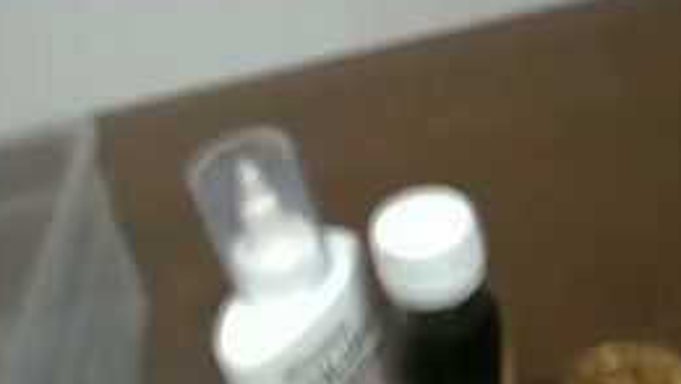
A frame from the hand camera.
**Is point <168, 239> nearer than 40 inches to the camera or not?
A) No B) Yes**
B) Yes

**Point <361, 359> and point <478, 14>: distance?
A) 8.2 inches B) 16.0 inches**
B) 16.0 inches

**How far from the camera would you say point <361, 359> is?
A) 6.1 inches B) 10.2 inches C) 16.9 inches**
B) 10.2 inches

**Checking: how far is point <181, 184> from my camera right now?
A) 94.1 inches B) 9.6 inches C) 43.9 inches D) 20.5 inches**
D) 20.5 inches

**Compute the norm of the vector from point <181, 184> to point <168, 239>.
A) 3.4 inches B) 2.3 inches**
B) 2.3 inches

**How far back from point <546, 343> is point <583, 139> along the optical axis?
A) 2.6 inches B) 7.3 inches C) 4.4 inches D) 1.6 inches**
C) 4.4 inches

